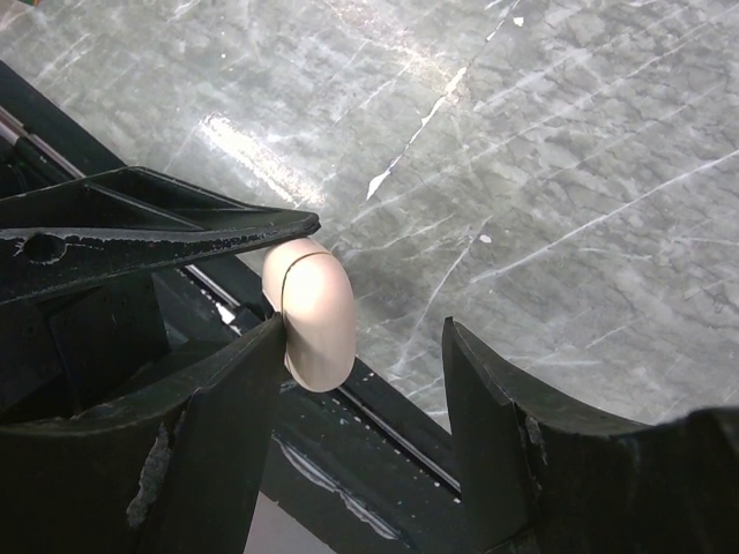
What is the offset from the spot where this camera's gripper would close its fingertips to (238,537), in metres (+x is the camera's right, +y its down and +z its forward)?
(-0.027, 0.042, -0.046)

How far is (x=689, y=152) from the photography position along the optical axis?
0.286 meters

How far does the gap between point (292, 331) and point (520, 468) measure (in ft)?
0.309

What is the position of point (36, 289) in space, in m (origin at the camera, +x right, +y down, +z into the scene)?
(-0.093, 0.004, 0.123)

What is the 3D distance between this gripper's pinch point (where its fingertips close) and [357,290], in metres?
0.199

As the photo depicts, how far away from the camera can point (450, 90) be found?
0.307 meters

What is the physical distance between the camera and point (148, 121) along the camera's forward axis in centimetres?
35.5

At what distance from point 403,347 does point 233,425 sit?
0.257m

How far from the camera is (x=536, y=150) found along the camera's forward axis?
30.3 centimetres

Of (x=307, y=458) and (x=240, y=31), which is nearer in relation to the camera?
(x=240, y=31)

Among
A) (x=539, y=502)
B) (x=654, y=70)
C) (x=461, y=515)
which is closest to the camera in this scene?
(x=539, y=502)

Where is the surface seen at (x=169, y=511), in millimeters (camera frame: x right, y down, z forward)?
(-32, 37, 70)

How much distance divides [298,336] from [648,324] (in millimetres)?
269

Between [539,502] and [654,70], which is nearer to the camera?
[539,502]

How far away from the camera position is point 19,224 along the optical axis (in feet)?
0.443

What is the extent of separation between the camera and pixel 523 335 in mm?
329

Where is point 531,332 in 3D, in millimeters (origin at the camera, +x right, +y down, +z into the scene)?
(111, 42, 328)

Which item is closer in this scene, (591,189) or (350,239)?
(591,189)

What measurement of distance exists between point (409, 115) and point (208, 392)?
0.887 ft

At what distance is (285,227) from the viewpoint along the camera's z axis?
0.153 m

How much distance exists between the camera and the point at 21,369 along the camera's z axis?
0.143 m

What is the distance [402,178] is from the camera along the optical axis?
1.065 ft

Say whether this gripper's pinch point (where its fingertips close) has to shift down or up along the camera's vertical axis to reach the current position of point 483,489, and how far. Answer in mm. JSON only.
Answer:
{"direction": "down", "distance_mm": 25}

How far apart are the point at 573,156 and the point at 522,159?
33 millimetres

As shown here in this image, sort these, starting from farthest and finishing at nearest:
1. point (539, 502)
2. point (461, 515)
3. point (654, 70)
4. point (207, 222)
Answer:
point (461, 515) > point (654, 70) > point (207, 222) > point (539, 502)

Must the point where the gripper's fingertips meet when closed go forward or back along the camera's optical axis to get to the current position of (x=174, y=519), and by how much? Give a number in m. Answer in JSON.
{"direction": "back", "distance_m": 0.077}

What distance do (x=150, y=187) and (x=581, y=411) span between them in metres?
0.165
